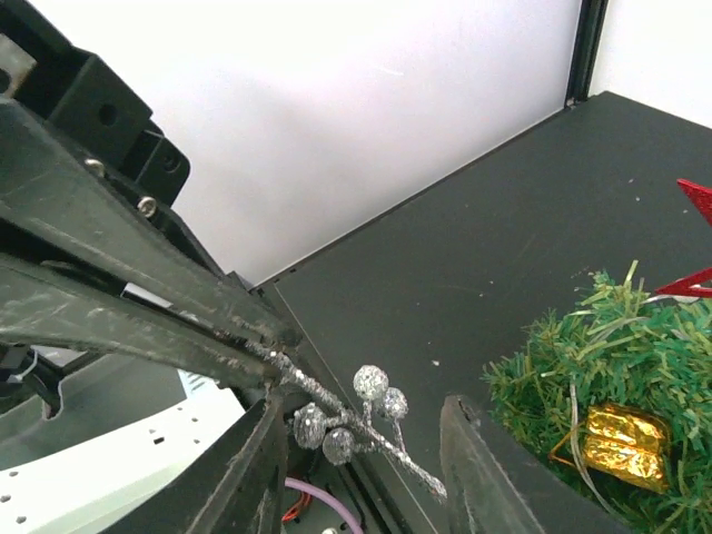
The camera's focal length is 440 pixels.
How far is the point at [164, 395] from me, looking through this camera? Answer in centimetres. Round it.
56 cm
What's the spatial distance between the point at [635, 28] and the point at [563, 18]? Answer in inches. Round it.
4 in
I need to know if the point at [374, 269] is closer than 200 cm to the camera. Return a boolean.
true
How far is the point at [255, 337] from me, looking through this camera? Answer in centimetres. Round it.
9 cm
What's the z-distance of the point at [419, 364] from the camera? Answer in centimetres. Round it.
52 cm
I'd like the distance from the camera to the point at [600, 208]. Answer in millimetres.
617 mm
